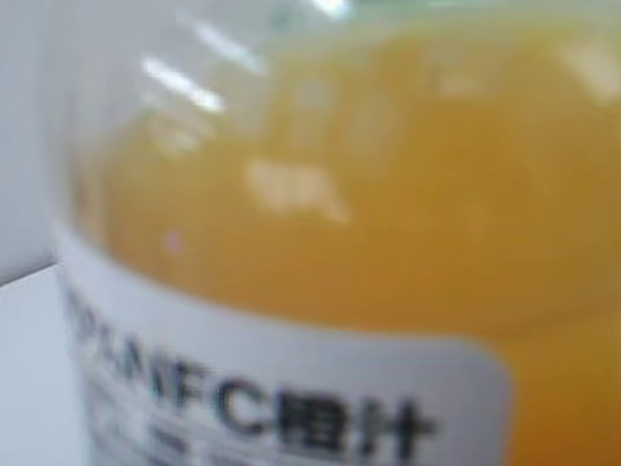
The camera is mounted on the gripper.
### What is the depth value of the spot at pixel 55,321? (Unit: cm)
Approximately 40.5 centimeters.

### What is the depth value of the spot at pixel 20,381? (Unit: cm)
Approximately 37.4 centimeters.

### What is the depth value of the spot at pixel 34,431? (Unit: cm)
Approximately 34.8 centimeters.

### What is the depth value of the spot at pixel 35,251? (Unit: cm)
Approximately 44.1 centimeters.

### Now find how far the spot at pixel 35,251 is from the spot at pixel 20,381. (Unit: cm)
Approximately 8.7 centimeters.

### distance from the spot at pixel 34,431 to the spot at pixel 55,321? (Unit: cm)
Approximately 6.9 centimeters.

